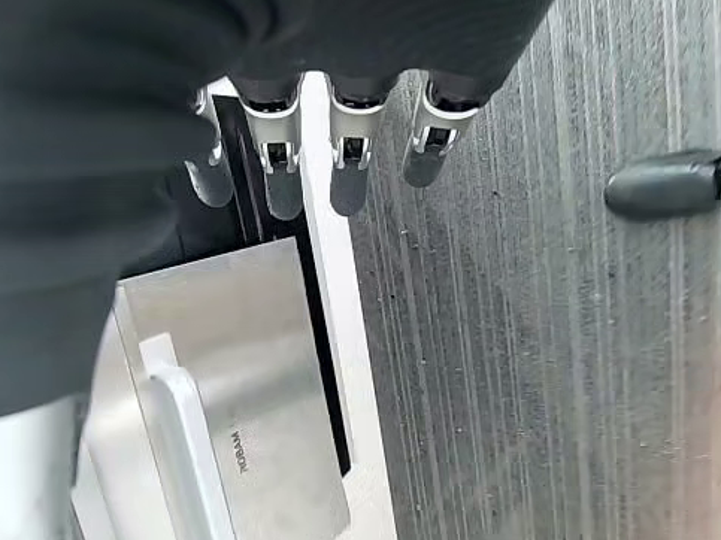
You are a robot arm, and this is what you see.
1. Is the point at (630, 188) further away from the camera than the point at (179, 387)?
Yes
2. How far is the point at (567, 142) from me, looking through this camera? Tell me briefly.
Estimated at 61.8 cm.
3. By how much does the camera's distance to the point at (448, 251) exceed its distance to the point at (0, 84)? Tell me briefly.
By about 69.5 cm.
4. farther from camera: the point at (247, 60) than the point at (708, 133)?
No
